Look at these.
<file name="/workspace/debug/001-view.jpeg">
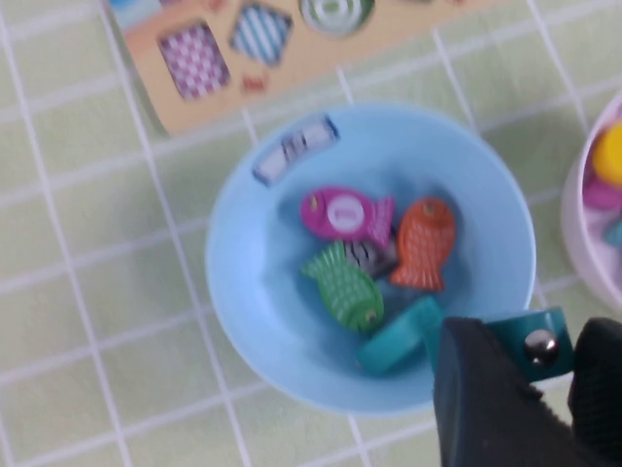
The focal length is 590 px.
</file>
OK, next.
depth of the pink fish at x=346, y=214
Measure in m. 0.247 m
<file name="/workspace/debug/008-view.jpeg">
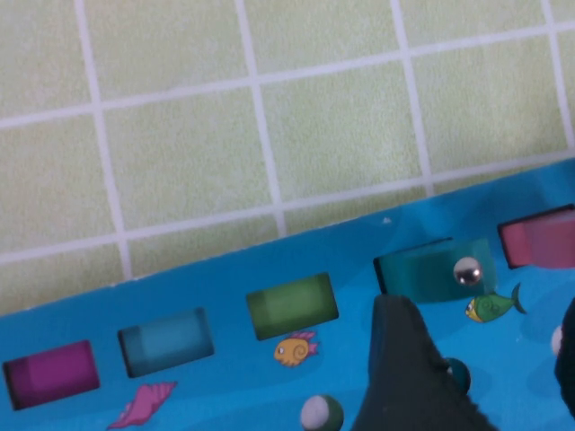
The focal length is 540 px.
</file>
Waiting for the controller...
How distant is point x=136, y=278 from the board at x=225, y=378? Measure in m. 0.039 m
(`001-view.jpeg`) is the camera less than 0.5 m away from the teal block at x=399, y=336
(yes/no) yes
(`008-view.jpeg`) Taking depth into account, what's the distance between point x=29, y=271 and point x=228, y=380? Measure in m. 0.068 m
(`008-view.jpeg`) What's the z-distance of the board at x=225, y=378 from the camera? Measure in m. 0.160 m
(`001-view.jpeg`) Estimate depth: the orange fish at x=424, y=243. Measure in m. 0.244 m
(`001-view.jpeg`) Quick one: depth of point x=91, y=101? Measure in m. 0.274 m
